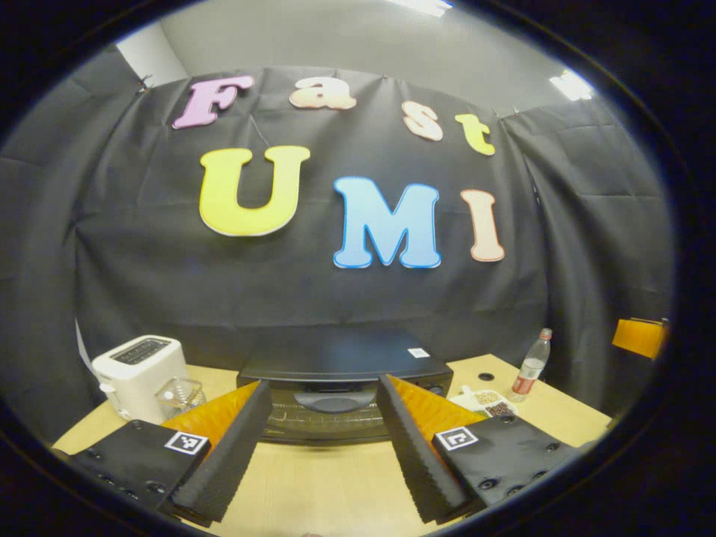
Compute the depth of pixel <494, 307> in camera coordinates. approximately 81.7 centimeters
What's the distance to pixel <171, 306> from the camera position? approximately 54.7 centimeters
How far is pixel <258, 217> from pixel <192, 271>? approximately 27.0 centimeters
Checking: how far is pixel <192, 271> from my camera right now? approximately 57.2 centimeters
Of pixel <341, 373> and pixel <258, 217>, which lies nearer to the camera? pixel <341, 373>
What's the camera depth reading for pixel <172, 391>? approximately 31.9 centimeters
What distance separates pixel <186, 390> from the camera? approximately 33.9 centimeters
